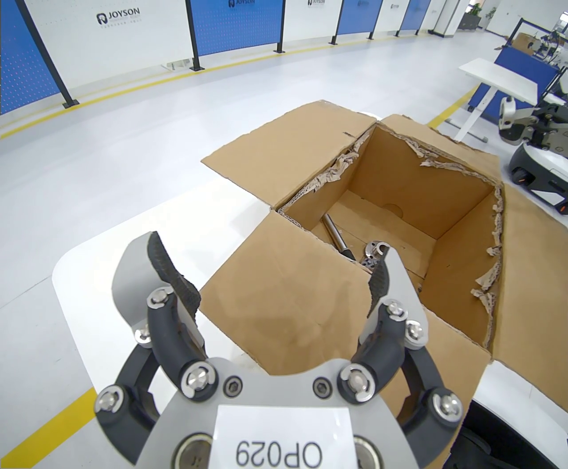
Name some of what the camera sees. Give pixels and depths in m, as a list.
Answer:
- thin metal rod [337, 236]: 0.399 m
- small metal flange [373, 251]: 0.385 m
- open cardboard box [390, 212]: 0.470 m

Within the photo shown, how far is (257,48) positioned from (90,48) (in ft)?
7.353

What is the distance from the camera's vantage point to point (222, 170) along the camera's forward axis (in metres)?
0.254

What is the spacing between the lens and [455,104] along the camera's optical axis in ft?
8.375

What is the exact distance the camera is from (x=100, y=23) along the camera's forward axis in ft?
5.535

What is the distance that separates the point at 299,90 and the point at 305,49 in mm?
1623

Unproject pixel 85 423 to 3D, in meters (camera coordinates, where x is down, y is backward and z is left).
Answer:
(0.707, -0.727, 0.731)

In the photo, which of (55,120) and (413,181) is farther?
(55,120)

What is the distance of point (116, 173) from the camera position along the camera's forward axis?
4.579 feet

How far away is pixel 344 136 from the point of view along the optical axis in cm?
33.0

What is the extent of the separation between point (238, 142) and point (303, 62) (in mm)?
3501

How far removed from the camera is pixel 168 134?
5.564ft

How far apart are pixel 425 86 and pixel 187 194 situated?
3.825 metres

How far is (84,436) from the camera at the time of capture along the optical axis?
2.311 ft

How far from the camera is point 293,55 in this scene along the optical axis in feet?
9.887

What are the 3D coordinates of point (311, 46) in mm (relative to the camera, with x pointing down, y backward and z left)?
(-3154, -3323, -590)

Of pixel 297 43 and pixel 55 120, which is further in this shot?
pixel 297 43

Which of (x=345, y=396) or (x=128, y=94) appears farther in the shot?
(x=128, y=94)
